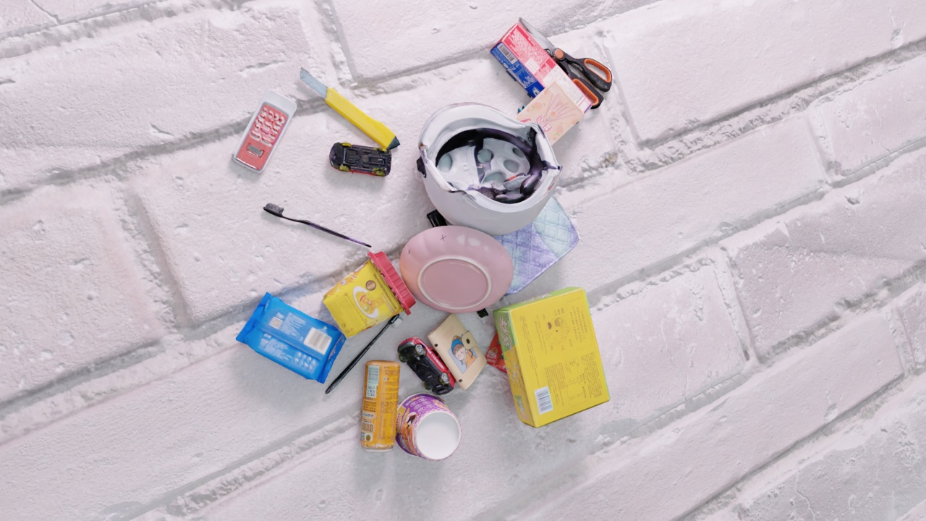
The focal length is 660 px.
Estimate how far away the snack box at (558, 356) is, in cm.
116.0
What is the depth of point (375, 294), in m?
1.025
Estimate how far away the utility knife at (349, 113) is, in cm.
112.5
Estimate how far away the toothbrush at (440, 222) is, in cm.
118.1
